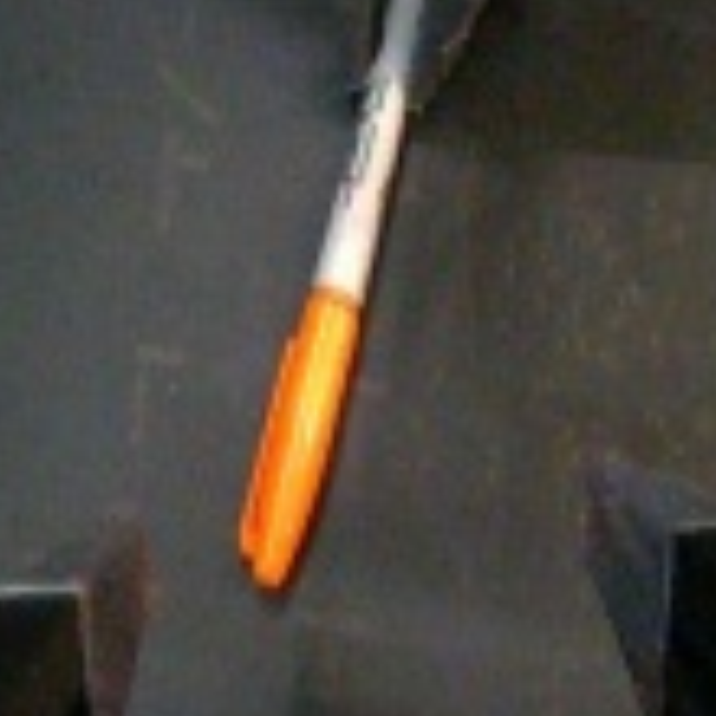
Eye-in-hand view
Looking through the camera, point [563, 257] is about two hundred forty-five millimetres away.
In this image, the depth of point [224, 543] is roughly two hundred thirty-two millimetres.
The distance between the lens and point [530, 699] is two hundred twenty-three millimetres.
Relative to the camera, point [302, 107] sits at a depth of two hundred fifty-three millimetres.
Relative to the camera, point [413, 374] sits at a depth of two hundred forty millimetres.
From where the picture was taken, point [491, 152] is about two hundred fifty-two millimetres away.
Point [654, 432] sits two hundred thirty-four millimetres from the camera.
